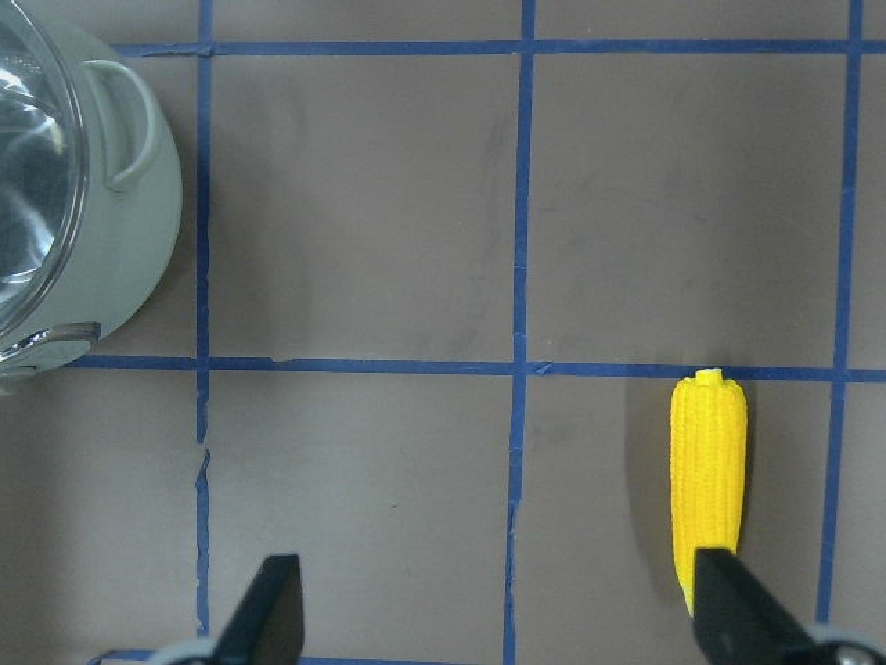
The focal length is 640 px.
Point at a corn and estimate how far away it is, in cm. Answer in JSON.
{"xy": [709, 408], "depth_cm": 43.9}
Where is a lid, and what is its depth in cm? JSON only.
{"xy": [42, 128], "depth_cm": 42.7}
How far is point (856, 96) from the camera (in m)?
0.461
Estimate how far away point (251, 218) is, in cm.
48.7
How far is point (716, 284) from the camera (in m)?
0.475
